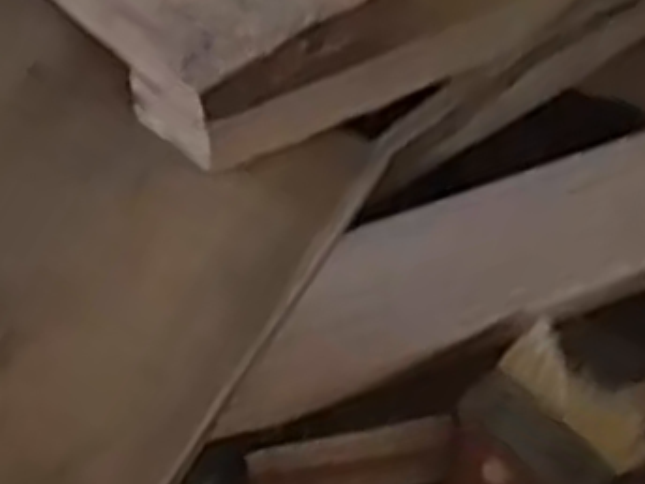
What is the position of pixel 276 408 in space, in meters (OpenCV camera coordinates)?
(-0.021, 0.077, 0.592)

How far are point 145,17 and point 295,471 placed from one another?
230 mm

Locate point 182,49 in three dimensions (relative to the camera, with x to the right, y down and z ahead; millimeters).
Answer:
(-65, -89, 590)

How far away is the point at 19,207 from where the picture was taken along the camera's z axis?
0.607 meters

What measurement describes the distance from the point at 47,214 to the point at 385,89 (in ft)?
0.585

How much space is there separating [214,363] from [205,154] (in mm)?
108

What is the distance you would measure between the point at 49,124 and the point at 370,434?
8.66 inches

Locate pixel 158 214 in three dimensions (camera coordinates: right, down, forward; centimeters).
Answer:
(-7.9, -1.3, 61.1)

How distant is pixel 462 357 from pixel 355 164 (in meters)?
0.107

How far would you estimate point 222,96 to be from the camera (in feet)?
1.891

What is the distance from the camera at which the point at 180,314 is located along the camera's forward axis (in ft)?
1.895

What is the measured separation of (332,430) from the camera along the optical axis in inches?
23.54

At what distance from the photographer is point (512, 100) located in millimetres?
706

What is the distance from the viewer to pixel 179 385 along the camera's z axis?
555 millimetres

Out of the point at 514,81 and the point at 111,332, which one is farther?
the point at 514,81

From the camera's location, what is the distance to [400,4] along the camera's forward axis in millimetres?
604

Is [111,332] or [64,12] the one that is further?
[64,12]

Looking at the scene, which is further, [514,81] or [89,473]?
[514,81]

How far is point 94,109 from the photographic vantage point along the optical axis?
0.642m

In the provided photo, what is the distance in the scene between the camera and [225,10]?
0.616 m

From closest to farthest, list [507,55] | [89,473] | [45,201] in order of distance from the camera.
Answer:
1. [89,473]
2. [45,201]
3. [507,55]

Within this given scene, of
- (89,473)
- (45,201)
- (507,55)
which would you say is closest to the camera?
(89,473)

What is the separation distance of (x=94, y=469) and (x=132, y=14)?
231mm
